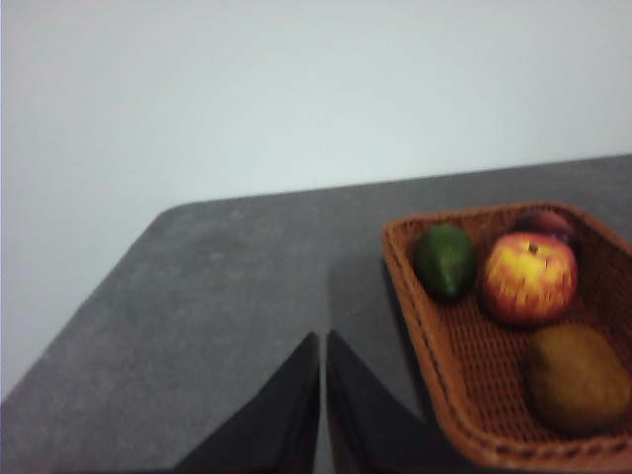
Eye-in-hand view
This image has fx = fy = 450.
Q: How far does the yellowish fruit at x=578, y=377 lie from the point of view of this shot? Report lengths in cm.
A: Roughly 26.1 cm
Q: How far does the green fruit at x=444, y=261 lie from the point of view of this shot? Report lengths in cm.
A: Roughly 38.8 cm
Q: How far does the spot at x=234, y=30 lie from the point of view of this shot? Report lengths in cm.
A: Roughly 63.5 cm
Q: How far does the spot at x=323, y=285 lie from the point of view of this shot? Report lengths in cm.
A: Roughly 47.8 cm
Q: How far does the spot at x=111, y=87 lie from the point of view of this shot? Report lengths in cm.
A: Roughly 66.5 cm
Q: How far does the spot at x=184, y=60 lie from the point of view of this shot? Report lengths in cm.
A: Roughly 65.1 cm
